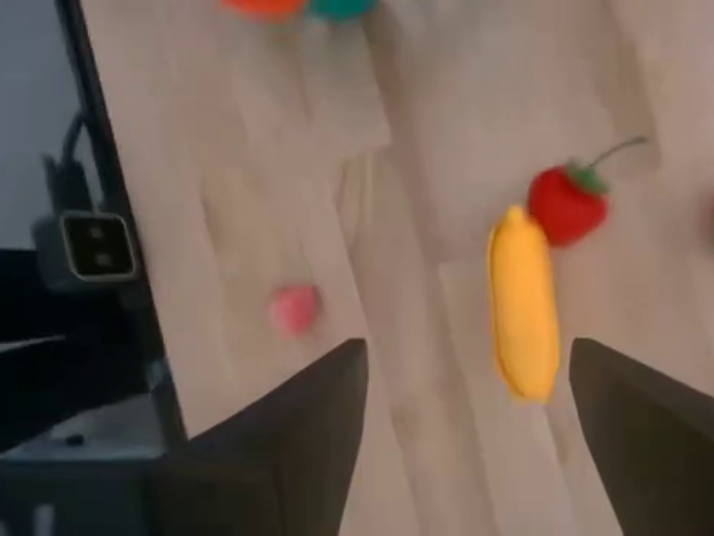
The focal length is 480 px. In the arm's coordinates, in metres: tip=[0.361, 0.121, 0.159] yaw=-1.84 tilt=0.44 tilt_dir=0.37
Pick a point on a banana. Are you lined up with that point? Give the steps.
Banana: pixel (522, 305)
Going straight down, the gripper lands at: (524, 305)
Error right in the image ≈ -0.001 m
Error up in the image ≈ 0.000 m
Image right, in the arm's axes = (cos(yaw), sin(yaw)) = (cos(-1.84), sin(-1.84)) = (-0.266, -0.964)
Image up, in the arm's axes = (-sin(yaw), cos(yaw)) = (0.964, -0.266)
Move = error right × image right + error up × image up = -0.001 × (-0.266, -0.964) + 0.000 × (0.964, -0.266) = (0.000, 0.001) m
New position = tip + move = (0.361, 0.121) + (0.000, 0.001) = (0.361, 0.122) m
Distance to move = √(0.000² + 0.001²) = 0.001 m
Lined up (within 0.02 m)? 0.001 < 0.02, so yes
